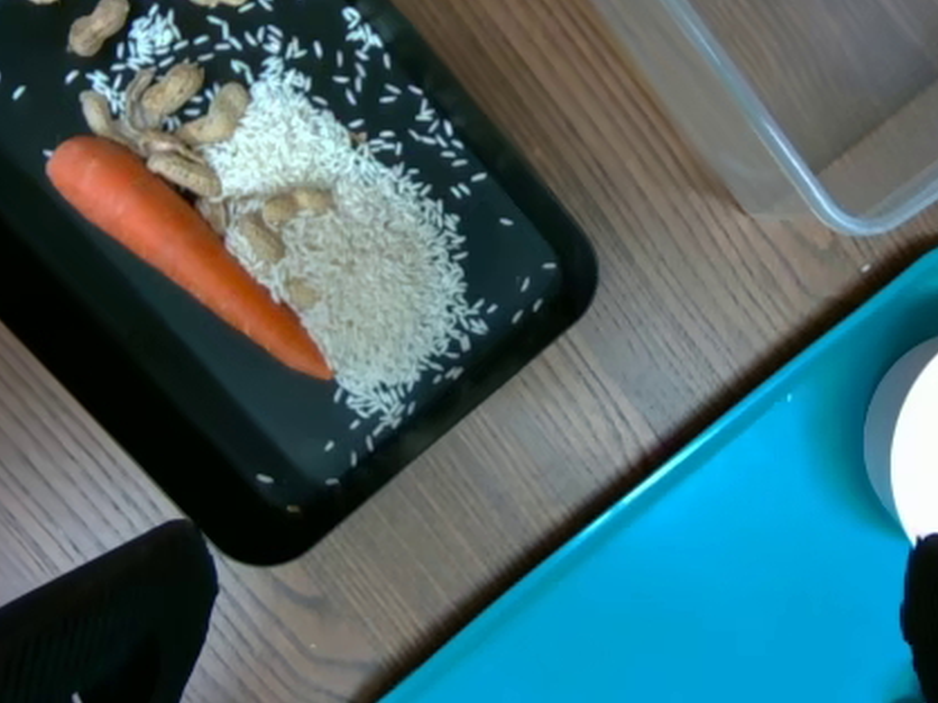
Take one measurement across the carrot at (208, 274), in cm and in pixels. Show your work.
Real span ≈ 13.3 cm
Endpoints: (63, 144), (324, 378)
Apparent span = √((324 - 63)² + (378 - 144)²) = 351 px
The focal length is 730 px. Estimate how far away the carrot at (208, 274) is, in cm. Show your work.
Distance from the camera = focal length · real span / apparent span = 730 · 13.3 / 351 = 27.7 cm
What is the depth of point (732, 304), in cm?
33.5
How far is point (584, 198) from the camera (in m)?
0.325
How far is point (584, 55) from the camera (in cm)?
32.2
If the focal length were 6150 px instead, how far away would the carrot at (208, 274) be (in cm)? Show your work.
Distance from the camera = focal length · real span / apparent span = 6150 · 13.3 / 351 = 233.0 cm
